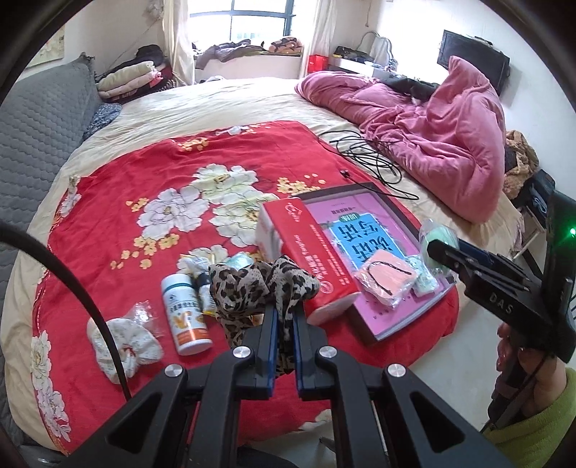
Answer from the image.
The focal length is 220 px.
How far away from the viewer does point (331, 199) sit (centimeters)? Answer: 46.2 cm
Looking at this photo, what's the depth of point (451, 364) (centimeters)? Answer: 68.7 cm
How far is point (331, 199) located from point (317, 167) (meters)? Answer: 0.138 m
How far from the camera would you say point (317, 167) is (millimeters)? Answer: 548 mm
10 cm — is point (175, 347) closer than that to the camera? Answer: no
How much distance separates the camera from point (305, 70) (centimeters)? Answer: 221.3 cm
